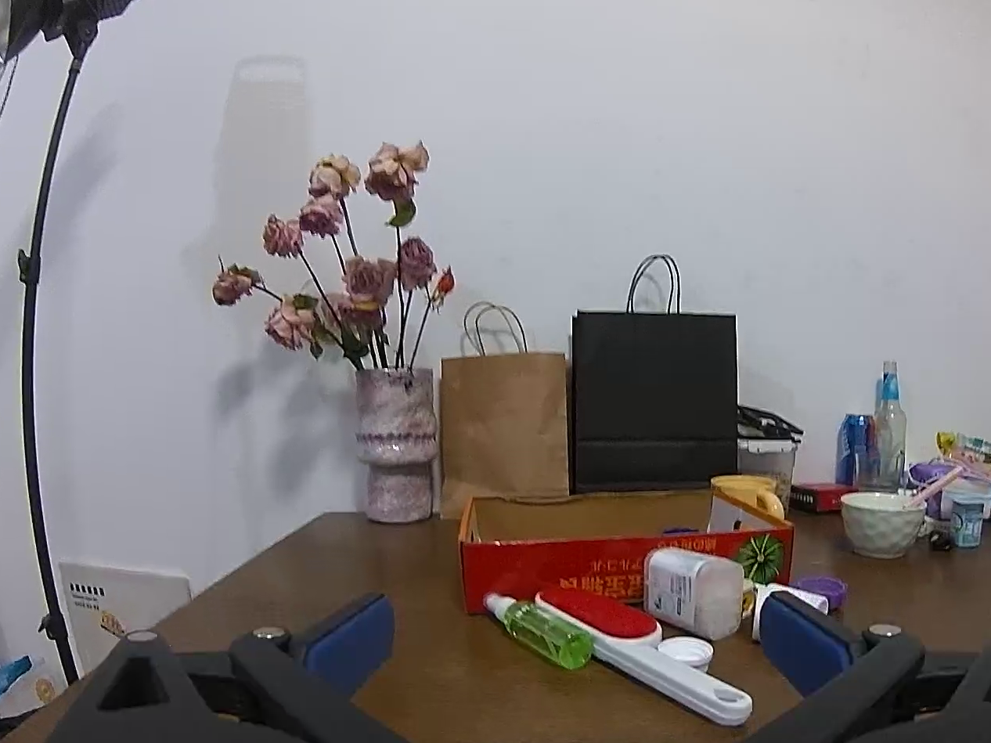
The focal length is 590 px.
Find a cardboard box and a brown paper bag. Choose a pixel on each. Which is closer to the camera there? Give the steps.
Cardboard box: pixel (509, 554), depth: about 52.0 cm
Brown paper bag: pixel (501, 406), depth: about 92.6 cm
Comparison: 52.0 < 92.6
Closer: cardboard box
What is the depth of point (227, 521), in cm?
97.9
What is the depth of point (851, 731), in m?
0.067
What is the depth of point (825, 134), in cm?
96.2
